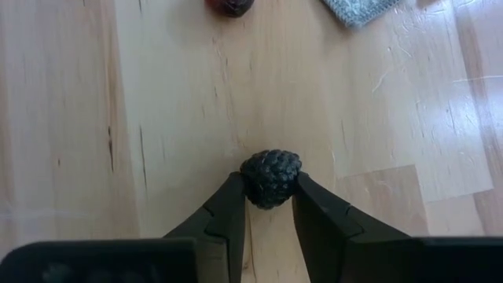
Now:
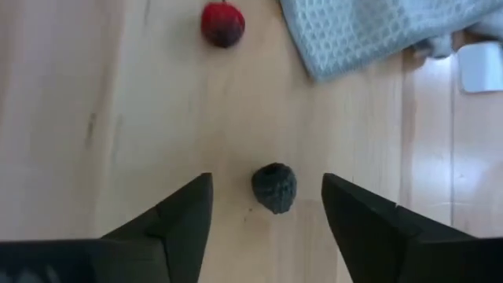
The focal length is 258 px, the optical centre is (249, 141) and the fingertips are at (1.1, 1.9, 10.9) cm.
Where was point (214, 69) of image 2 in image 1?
[230, 46]
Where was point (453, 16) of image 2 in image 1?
out of view
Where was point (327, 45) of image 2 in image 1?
out of view
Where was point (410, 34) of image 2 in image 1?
out of view
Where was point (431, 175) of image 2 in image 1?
out of view
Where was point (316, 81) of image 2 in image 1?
[352, 29]
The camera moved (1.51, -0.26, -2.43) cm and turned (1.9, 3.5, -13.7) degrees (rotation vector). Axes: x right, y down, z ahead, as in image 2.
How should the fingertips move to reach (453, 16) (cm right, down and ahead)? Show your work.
Match in image 1: out of view, so can't triangulate
Estimated depth: about 17.8 cm
Right of the camera: about 14.3 cm
Down from the camera: about -8.8 cm
From the fingertips = (right, down, depth) - fingertips = (14.3, -8.8, 17.8) - (1.1, 1.9, 10.9) = (13.2, -10.7, 6.9) cm
If I closed now, would that point be between the fingertips? no
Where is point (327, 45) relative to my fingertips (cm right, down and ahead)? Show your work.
Match in image 1: out of view, so can't triangulate
Estimated depth: about 16.5 cm
Right of the camera = (x - centre x) * depth / focal length = (327 - 249) * 16.5 / 258 = 5.0 cm
Down from the camera = (y - centre y) * depth / focal length = (45 - 141) * 16.5 / 258 = -6.1 cm
From the fingertips = (right, down, depth) - fingertips = (5.0, -6.1, 16.5) - (1.1, 1.9, 10.9) = (3.9, -8.0, 5.6) cm
If I closed now, would that point be between the fingertips? no
